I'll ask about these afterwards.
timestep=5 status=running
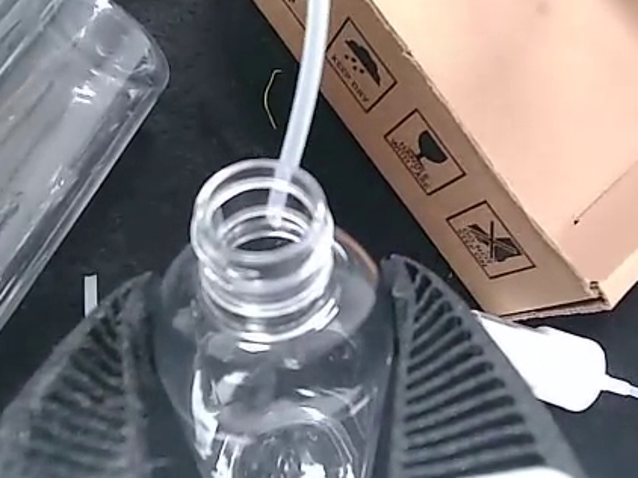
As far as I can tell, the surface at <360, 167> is 224 mm from the camera.
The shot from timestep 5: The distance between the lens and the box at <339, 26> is 194 mm.
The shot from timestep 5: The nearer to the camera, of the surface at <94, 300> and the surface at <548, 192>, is the surface at <94, 300>.
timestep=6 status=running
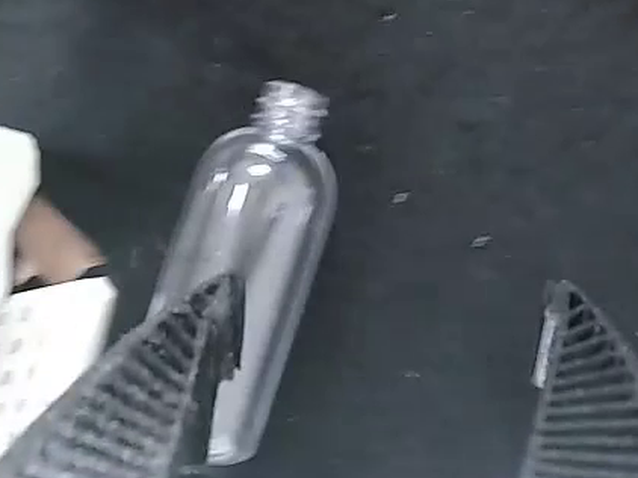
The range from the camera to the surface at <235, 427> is 205 mm.
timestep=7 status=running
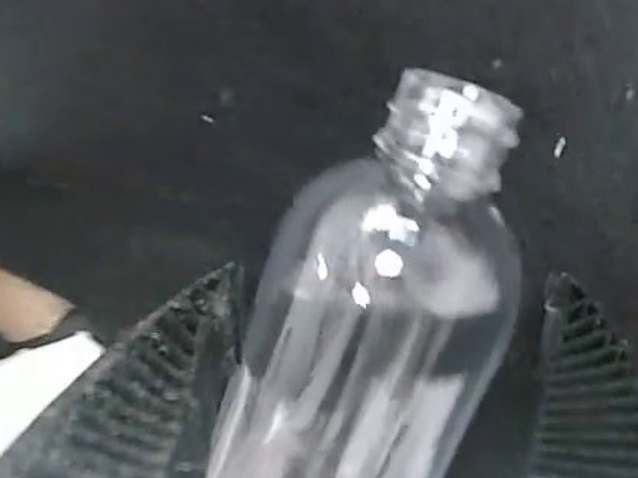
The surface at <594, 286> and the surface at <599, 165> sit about 24 mm from each other.
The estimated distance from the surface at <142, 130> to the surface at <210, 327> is 45 mm.
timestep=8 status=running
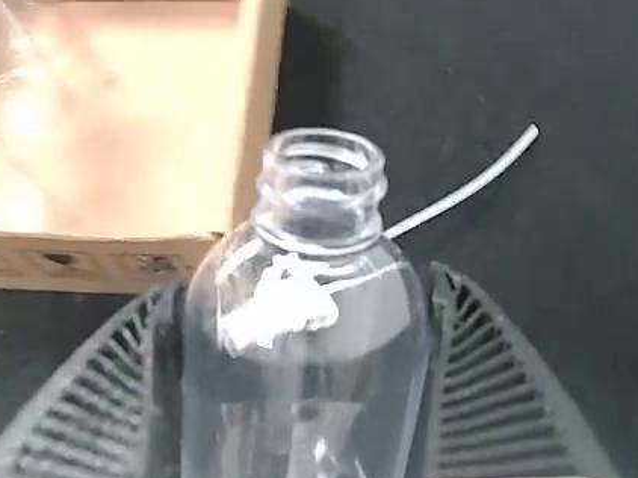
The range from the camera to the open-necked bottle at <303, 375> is 108 mm.
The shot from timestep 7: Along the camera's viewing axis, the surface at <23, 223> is 144 mm out.
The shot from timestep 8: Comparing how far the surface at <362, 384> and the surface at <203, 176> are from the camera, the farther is the surface at <203, 176>.
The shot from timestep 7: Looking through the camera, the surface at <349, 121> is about 128 mm away.
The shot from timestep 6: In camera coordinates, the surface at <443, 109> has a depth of 216 mm.
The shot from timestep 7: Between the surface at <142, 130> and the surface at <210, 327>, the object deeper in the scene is the surface at <142, 130>.
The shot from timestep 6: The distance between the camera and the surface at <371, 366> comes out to 221 mm.
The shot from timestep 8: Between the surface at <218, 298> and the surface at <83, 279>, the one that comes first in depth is the surface at <218, 298>.
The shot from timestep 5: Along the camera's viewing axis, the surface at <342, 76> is 209 mm out.
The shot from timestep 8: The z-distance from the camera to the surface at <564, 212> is 255 mm.
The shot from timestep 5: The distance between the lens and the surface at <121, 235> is 195 mm.
